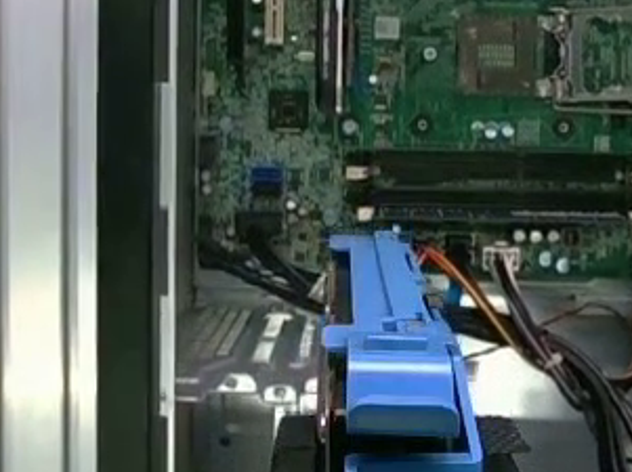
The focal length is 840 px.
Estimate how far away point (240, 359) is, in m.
0.349
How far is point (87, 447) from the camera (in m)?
0.473
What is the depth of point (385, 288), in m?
0.189
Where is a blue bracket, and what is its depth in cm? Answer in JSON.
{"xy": [414, 449], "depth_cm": 13.2}
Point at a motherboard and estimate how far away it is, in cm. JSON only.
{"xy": [441, 36], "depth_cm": 44.2}
